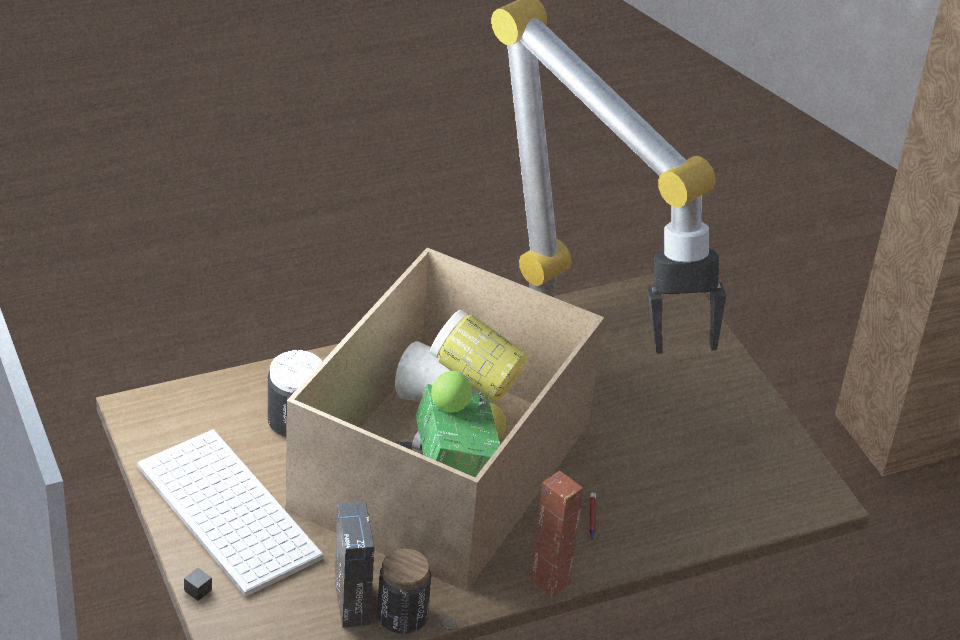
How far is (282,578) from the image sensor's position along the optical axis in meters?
2.859

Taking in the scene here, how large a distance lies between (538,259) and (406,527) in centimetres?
53.2

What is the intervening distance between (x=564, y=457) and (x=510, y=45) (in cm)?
62.6

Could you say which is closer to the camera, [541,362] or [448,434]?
[448,434]

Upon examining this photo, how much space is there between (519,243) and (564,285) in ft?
0.605

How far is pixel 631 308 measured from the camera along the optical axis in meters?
3.360

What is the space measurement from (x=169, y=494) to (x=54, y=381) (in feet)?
5.335

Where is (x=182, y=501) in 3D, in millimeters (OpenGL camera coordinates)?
(-430, -262, -2937)

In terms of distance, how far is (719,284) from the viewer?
2991 mm

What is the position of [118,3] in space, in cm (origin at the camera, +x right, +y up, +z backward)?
(-100.7, 88.1, -565.7)

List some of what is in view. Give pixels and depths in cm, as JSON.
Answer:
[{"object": "jar", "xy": [404, 591], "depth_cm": 274.3}]

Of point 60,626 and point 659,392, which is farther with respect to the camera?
point 659,392

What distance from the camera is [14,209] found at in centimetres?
494.0

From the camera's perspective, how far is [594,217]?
5.078 metres

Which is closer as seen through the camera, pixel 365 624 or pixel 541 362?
pixel 365 624

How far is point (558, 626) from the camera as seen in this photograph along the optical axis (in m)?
4.066

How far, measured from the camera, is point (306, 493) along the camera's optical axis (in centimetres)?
291.6

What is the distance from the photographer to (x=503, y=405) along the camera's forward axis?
3158 mm
